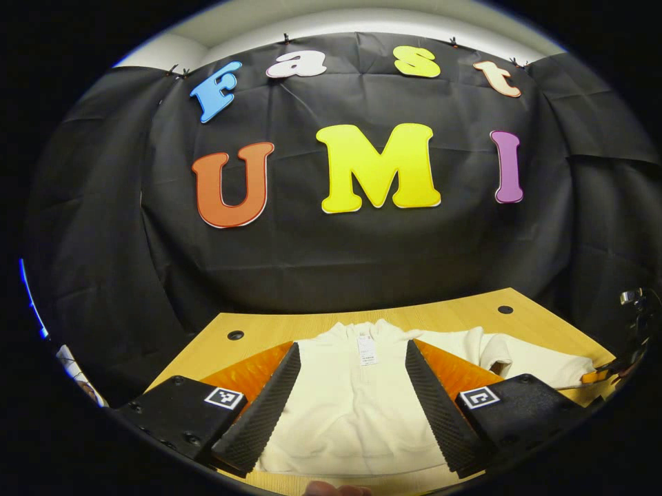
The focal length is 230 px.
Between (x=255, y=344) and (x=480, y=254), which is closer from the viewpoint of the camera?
(x=255, y=344)

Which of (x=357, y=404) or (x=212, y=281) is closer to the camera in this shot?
(x=357, y=404)

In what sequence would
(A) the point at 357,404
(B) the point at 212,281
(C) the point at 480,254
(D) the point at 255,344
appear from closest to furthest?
(A) the point at 357,404 < (D) the point at 255,344 < (C) the point at 480,254 < (B) the point at 212,281

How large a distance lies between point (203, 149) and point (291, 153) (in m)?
0.34

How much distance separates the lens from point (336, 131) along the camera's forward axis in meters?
0.55

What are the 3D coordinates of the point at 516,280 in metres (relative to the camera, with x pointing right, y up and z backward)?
(0.683, -0.132, -0.597)

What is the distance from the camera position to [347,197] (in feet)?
1.94

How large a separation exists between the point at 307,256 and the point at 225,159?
1.494ft

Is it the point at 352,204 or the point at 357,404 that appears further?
the point at 352,204

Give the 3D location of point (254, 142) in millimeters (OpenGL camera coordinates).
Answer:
(-253, 378, -597)

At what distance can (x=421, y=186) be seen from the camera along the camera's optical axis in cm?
56.4

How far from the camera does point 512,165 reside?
1.630 ft

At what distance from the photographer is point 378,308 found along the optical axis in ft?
2.19

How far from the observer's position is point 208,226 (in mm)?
656

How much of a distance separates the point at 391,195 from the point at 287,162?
0.32 meters

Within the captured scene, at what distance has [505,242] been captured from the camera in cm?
57.2

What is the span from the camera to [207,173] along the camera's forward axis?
62.1 centimetres

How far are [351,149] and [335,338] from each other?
56.8 centimetres

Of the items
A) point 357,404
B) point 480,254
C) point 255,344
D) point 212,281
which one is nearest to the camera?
point 357,404

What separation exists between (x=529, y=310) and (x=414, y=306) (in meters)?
0.37

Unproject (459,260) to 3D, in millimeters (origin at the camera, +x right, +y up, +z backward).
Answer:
(404, -44, -611)

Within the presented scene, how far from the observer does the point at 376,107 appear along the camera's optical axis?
52.5cm

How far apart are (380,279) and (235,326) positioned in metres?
0.48
